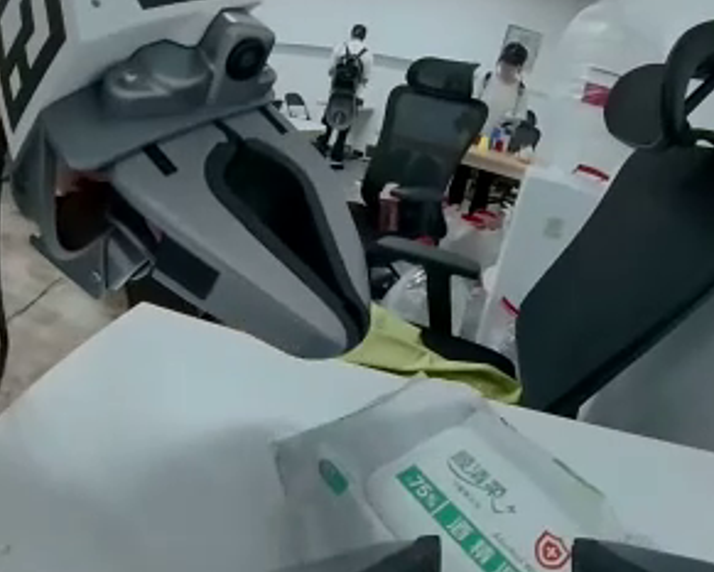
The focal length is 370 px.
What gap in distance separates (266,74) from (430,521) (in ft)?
0.68

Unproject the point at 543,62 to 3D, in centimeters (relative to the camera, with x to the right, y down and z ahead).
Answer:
(229.3, -327.3, 456.8)

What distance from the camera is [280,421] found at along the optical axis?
237 mm

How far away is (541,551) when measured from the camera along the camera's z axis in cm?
11.3

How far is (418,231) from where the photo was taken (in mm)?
1466

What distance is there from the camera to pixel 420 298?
1.18 meters

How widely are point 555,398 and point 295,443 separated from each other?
327 mm

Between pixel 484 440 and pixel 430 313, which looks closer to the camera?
pixel 484 440

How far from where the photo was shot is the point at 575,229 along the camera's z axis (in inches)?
37.81

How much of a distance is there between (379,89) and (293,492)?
6.25 m

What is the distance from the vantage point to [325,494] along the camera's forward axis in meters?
0.15

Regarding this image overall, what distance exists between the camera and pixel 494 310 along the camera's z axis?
3.546ft

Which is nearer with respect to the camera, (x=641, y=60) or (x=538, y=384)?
(x=538, y=384)

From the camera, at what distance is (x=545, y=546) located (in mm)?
114

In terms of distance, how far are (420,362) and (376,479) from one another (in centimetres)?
57.9

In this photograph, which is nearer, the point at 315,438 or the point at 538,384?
the point at 315,438

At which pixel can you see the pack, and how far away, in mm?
(452, 511), 133 mm

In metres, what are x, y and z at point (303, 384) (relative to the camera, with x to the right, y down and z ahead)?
(-0.040, 0.068, 0.269)
